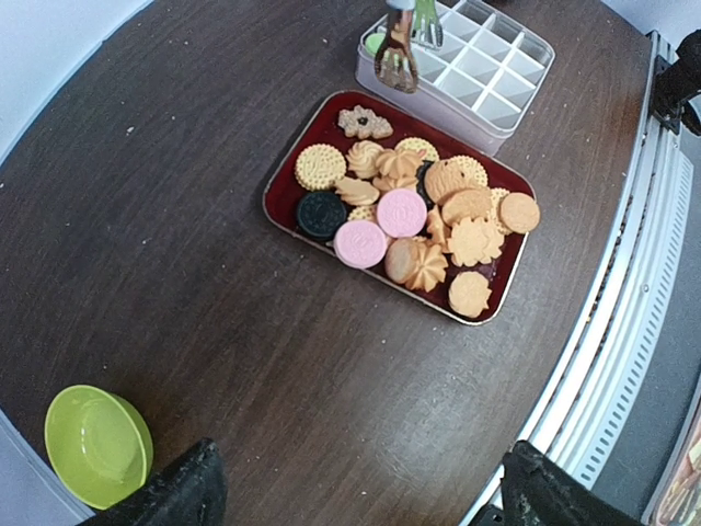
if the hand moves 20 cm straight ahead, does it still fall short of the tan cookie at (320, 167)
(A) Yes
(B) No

(A) Yes

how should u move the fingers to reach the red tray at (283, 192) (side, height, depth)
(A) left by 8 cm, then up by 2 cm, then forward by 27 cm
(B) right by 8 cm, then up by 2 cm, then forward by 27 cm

(A) left by 8 cm, then up by 2 cm, then forward by 27 cm

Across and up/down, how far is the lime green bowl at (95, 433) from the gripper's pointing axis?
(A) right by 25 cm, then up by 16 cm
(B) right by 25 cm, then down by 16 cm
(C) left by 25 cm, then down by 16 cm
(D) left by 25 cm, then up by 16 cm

(C) left by 25 cm, then down by 16 cm

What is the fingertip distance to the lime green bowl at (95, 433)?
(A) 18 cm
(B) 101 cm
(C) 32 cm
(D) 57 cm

(C) 32 cm

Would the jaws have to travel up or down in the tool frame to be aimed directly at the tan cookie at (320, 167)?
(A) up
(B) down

(A) up

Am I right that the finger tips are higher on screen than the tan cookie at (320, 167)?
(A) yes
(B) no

(B) no

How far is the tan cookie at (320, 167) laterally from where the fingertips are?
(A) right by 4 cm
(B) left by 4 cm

(B) left by 4 cm

